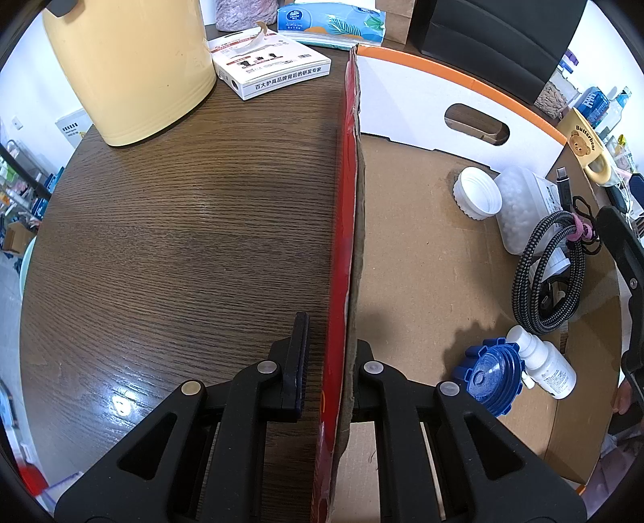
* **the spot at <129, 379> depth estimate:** 10.6 cm
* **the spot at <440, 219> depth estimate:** 15.7 cm
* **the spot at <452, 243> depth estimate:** 15.2 cm
